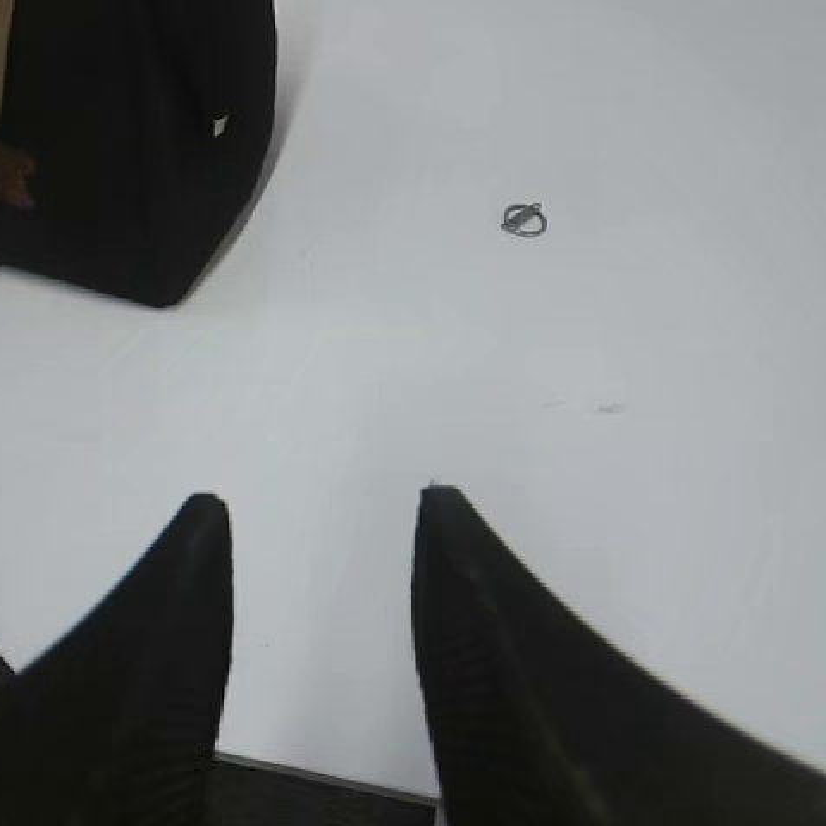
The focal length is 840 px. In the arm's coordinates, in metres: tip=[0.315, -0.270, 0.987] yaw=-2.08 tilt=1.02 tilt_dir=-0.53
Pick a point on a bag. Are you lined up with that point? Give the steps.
Bag: pixel (112, 176)
Spot straight below the gripper: (295, 794)
Gap right in the image ≈ -0.083 m
Gap up in the image ≈ 0.232 m
Image right, in the arm's axes = (cos(yaw), sin(yaw)) = (cos(-2.08), sin(-2.08)) = (-0.487, -0.873)
Image up, in the arm's axes = (-sin(yaw), cos(yaw)) = (0.873, -0.487)
Move = gap right * image right + gap up * image up = -0.083 * (-0.487, -0.873) + 0.232 * (0.873, -0.487) = (0.243, -0.041) m
Goal = tip + move = (0.315, -0.270) + (0.243, -0.041) = (0.558, -0.311) m
Length of the move = sqrt(0.243^2 + (-0.041)^2) = 0.246 m
Lined up (within 0.02 m)? 0.246 >= 0.02, so no
